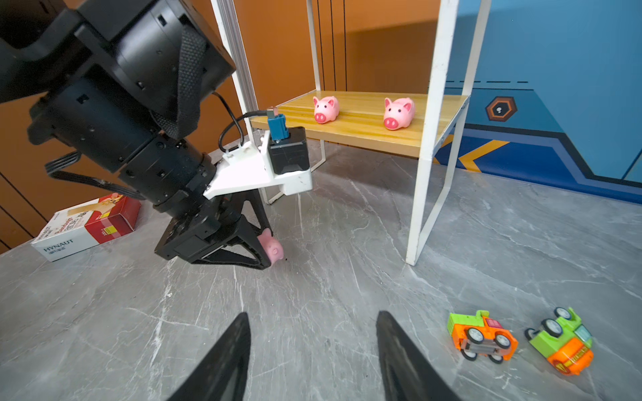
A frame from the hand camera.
I want to touch the orange truck at (480,337). How should I move, in my own frame in inches? Number only. Positive means right and down and forward.
(6.1, 4.6, 2.6)
Is moving up or moving down in the wrist cam view what aims the gripper at the orange-and-green truck at (562,340)?
down
What's the move from fingertips to the small soft pink plastic pig at (400,109), per gripper axis in inches? Number only. Use signs: + is right and down and forward.
(4.0, -2.1, 8.0)
